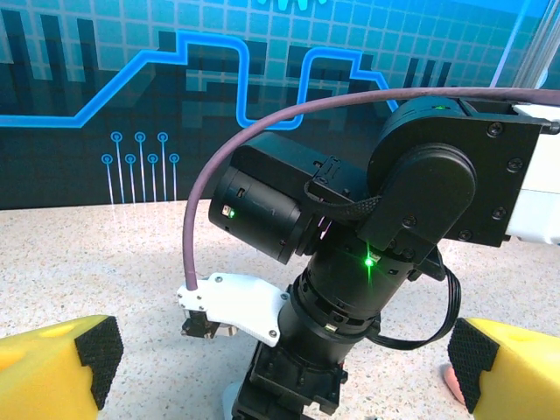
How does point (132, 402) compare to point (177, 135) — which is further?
point (177, 135)

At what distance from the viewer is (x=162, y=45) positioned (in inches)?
20.79

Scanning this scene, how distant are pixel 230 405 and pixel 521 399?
304mm

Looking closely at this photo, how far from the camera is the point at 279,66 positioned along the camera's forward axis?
1.981 ft

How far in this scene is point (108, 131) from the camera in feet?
1.837

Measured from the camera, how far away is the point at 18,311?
1.276 ft

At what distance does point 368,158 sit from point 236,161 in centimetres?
61.6

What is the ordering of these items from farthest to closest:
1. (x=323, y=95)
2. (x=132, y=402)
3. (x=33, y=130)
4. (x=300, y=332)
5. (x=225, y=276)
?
(x=323, y=95) → (x=33, y=130) → (x=132, y=402) → (x=225, y=276) → (x=300, y=332)

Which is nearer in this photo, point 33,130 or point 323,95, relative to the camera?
point 33,130

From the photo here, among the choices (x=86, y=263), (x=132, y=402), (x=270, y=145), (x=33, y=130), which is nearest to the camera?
(x=270, y=145)

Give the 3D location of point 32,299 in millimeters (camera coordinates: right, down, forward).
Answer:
(-297, 108, 405)

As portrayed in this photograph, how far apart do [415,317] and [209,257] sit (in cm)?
30.5

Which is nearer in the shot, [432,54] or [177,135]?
[177,135]

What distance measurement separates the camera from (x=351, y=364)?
1.255ft

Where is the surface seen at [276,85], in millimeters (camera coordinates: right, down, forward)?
(-5, -226, 619)

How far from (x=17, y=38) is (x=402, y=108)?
0.543 meters

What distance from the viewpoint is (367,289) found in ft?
0.640

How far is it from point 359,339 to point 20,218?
57.4 centimetres

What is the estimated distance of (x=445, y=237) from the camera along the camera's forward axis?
0.164 meters

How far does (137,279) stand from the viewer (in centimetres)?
45.8

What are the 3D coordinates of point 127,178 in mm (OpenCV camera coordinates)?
(-273, -55, 607)

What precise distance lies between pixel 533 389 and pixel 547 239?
117 millimetres

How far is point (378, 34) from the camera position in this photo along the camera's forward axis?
0.636 meters
